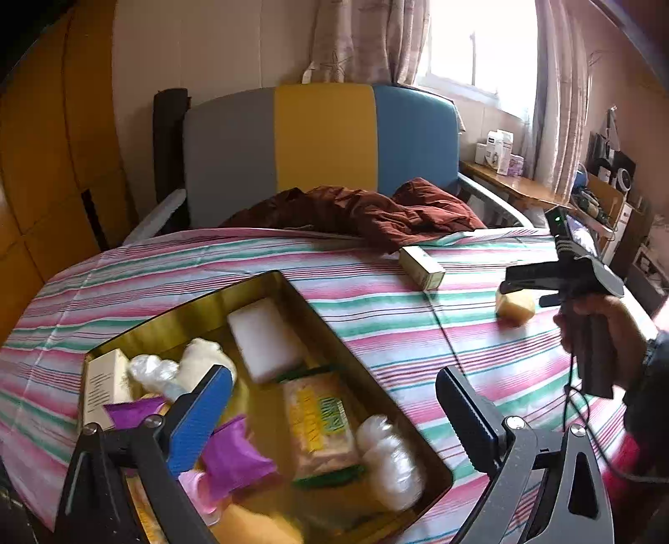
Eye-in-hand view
Q1. How much distance lies between the wooden shelf located at x=514, y=184 and the white block located at x=264, y=339, point to point?
[A] 59.8 centimetres
[B] 124.7 centimetres
A1. B

Q2. Estimate the extra distance from the camera to the wooden shelf located at x=514, y=184 compared with the white block located at x=264, y=339.
[A] 64.1 centimetres
[B] 36.0 centimetres
A2. A

Q3. The sponge located at x=517, y=310: more than 64 centimetres from the lens or not?
[A] No
[B] Yes
A3. A

Q4. Depth check: which is nearer the camera, the gold tin located at x=184, y=312 or the point at x=313, y=270?
[A] the gold tin located at x=184, y=312
[B] the point at x=313, y=270
A4. A

Q5. I'd like the distance from the camera to the yellow-green packet located at x=322, y=423.
[A] 18.5 centimetres
[B] 7.3 centimetres
[C] 29.4 centimetres
[D] 11.7 centimetres
A5. A

Q6. What distance is the point at x=287, y=221 from the camera at?
[A] 74.2 centimetres
[B] 49.0 centimetres
A6. B

